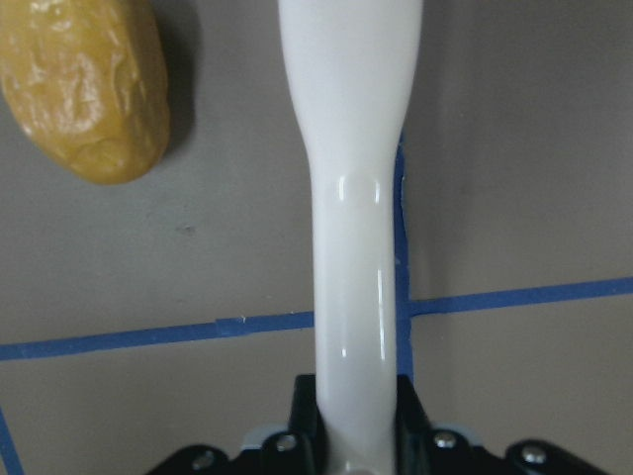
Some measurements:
Query: The white brush at pixel 356,198 is how far from the camera (cm)? Round it. Leave out the unit.
Result: 13
Query: What's the depth to the surface at 222,194 (cm)? Round it. Leave out the unit.
Result: 23
Query: Which one is deeper in the image, the surface at 576,378 or the surface at 450,109?
Result: surface at 576,378
Query: Distance of the surface at 372,307 from the lens (cm)? Round it. Leave out the unit.
Result: 13
Query: How far is the white brush at pixel 356,198 to the surface at 222,194 (cm)? Round it. Leave out the unit.
Result: 12
Query: depth from camera for the surface at 279,201
Give it in cm. Round it. Leave out the unit.
Result: 23
